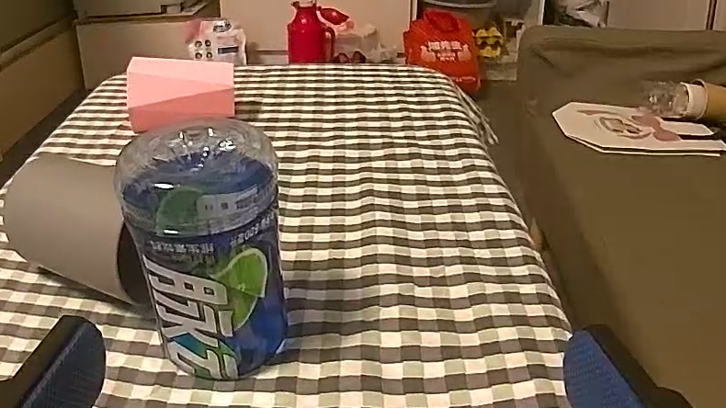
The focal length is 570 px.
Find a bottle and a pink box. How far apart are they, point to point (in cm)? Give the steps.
Bottle: pixel (197, 188), depth ≈ 22.0 cm
Pink box: pixel (165, 89), depth ≈ 47.1 cm
Gap in the image plane ≈ 11.7 cm
Depth gap = 47.1 - 22.0 = 25.1 cm
Total distance = sqrt(gap in the image plane^2 + depth gap^2) = sqrt(11.7^2 + 25.1^2) = 27.7 cm
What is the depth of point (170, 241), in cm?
21.3
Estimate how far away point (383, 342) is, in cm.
27.0
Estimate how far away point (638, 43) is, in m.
1.028
